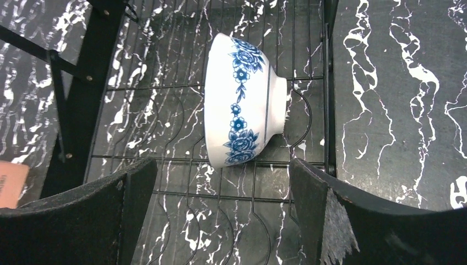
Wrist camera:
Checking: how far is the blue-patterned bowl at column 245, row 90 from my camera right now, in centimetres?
16.5
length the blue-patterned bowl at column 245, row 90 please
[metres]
0.094
